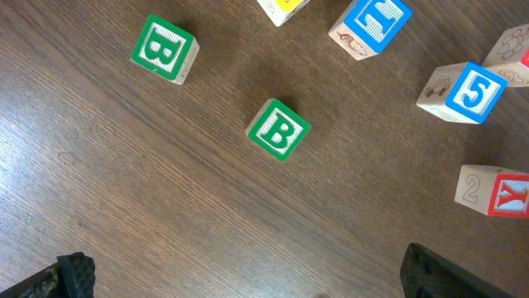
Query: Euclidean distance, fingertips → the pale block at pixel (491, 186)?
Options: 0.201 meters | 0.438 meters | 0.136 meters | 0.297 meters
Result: 0.201 meters
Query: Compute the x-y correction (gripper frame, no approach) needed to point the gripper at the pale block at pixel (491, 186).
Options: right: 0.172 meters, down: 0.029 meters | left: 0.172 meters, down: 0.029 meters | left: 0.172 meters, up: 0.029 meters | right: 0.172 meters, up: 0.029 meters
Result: right: 0.172 meters, down: 0.029 meters
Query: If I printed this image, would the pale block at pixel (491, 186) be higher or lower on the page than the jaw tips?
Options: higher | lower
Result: higher
